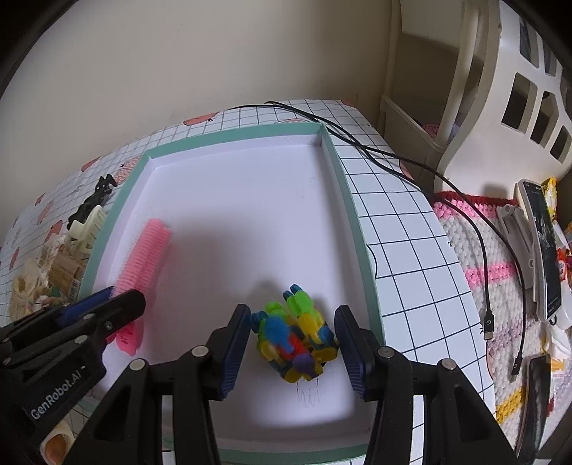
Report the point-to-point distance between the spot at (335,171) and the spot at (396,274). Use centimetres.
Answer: About 10.4 cm.
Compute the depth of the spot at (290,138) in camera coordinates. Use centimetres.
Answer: About 23.7 cm.
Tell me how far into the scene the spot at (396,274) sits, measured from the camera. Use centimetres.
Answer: About 15.5 cm.
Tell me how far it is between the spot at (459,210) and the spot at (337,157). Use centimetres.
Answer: About 13.8 cm.
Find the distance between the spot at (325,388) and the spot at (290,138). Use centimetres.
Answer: About 25.1 cm.
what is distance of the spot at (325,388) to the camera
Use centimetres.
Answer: About 11.5 cm.
